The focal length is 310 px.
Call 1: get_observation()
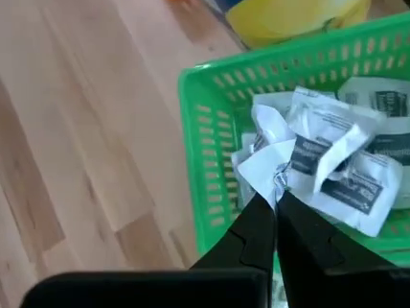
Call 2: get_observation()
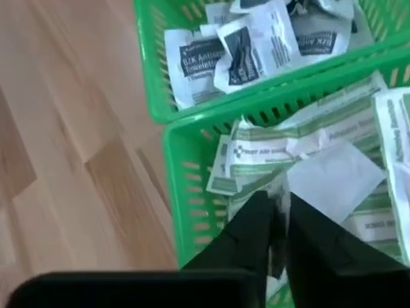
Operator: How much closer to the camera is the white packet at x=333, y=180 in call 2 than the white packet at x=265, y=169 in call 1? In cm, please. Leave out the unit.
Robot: 3.2
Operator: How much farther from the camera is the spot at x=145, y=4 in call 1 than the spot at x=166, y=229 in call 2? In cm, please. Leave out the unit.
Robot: 4.5
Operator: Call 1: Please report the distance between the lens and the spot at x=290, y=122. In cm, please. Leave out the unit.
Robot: 17.7
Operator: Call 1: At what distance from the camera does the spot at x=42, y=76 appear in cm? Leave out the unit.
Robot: 30.5
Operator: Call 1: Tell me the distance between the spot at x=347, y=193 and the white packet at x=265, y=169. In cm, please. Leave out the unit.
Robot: 4.5
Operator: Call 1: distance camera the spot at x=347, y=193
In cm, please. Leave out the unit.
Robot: 15.8
